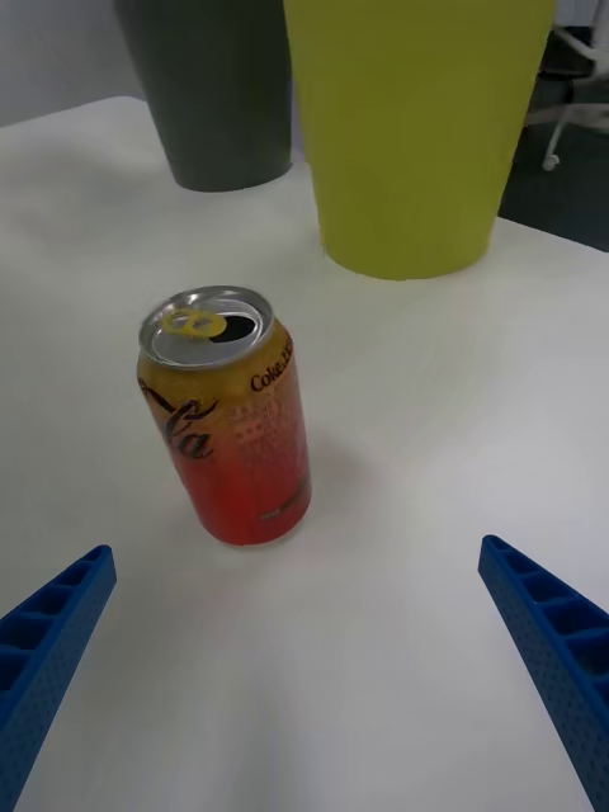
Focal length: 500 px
Operator: how wide the can seen at x=225, y=390 is?
[1] 1.3 in
[2] 2.5 in
Robot: [2] 2.5 in
Operator: Where along the depth axis is the can seen at x=225, y=390, counting from the camera?
[1] 7.3 in
[2] 4.6 in
Robot: [1] 7.3 in
